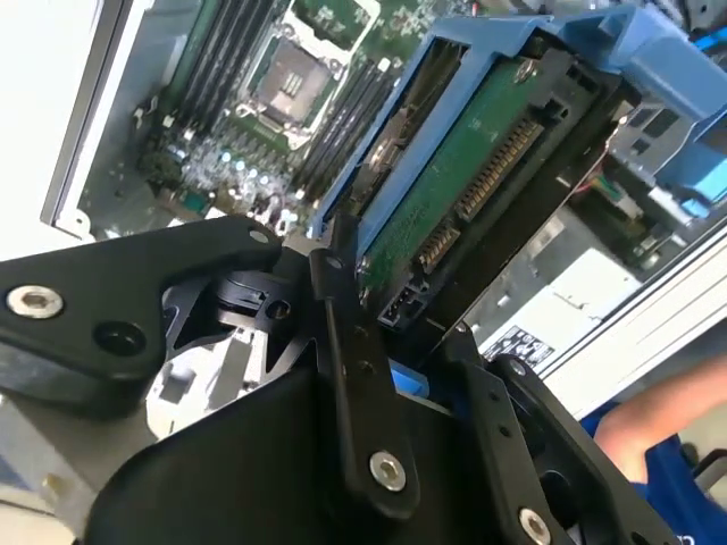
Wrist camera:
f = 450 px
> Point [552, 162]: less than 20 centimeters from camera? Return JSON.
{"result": true}
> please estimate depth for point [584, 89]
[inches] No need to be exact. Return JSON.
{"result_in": 3}
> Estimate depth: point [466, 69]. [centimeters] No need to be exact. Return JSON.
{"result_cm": 12}
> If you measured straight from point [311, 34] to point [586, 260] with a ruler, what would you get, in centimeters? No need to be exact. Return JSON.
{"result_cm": 29}
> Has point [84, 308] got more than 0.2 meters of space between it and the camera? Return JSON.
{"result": false}
